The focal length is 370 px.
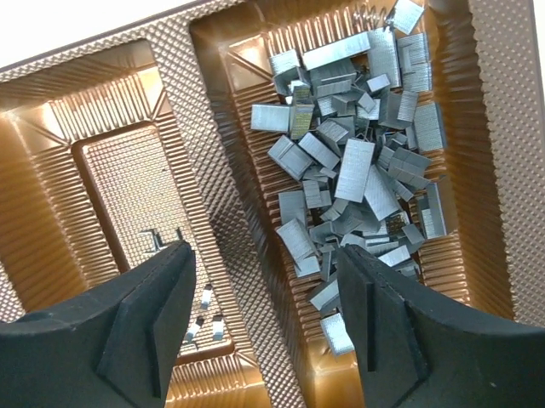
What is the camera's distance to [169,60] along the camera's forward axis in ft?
0.442

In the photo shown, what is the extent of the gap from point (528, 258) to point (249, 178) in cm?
11.9

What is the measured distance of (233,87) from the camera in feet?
0.571

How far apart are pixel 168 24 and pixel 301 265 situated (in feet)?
0.401

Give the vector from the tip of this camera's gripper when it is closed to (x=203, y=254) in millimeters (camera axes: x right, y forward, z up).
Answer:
(-34, 52, -9)

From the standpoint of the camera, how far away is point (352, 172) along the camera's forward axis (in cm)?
16.5

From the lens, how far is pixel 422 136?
0.172 meters

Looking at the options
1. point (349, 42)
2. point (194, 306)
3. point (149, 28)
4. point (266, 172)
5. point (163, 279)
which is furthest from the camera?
point (194, 306)

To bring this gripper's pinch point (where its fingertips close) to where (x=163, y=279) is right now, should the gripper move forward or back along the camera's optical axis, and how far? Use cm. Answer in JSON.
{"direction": "back", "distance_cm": 3.9}

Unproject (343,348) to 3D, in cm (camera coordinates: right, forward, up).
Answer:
(3.9, 20.1, -7.9)

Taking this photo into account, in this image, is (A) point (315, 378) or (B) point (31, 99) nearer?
(B) point (31, 99)

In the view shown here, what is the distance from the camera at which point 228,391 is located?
8.60 inches

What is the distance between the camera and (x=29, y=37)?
18.0cm

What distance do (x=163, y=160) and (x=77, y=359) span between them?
141 mm

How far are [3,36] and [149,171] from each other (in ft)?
0.315

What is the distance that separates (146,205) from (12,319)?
79 millimetres

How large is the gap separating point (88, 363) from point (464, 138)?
154 mm

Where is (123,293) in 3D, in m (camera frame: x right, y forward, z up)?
(-0.036, 0.089, -0.022)

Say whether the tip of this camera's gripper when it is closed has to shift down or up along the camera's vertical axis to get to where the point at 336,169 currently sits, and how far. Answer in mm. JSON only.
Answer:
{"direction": "up", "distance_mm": 35}

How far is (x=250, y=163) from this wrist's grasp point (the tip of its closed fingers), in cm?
4.8

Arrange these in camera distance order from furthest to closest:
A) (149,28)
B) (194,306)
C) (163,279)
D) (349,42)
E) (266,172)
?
(194,306) > (266,172) > (349,42) > (149,28) > (163,279)

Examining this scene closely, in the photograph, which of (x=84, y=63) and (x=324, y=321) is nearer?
(x=84, y=63)

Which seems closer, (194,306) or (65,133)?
(65,133)

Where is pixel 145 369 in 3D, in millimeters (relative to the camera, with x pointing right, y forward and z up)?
(-33, 96, -43)

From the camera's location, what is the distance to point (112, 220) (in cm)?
20.1

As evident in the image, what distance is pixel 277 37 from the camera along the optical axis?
169mm

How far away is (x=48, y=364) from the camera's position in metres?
0.054
